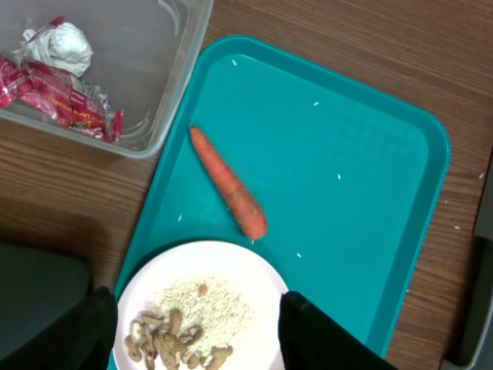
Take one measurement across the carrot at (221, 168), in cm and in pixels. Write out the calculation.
Actual size ≈ 12.7 cm
Edges: (197, 128), (262, 236)
Size in pixels = √((262 − 197)² + (236 − 128)²) = 126 px
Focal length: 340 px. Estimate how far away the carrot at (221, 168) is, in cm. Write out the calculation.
Distance from the camera = focal length × actual size / size in pixels = 340 × 12.7 / 126 = 34.3 cm
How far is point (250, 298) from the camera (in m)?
0.348
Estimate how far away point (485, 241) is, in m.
0.390
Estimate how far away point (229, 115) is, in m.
0.348
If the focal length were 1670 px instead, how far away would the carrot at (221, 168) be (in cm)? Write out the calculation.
Distance from the camera = focal length × actual size / size in pixels = 1670 × 12.7 / 126 = 168.3 cm
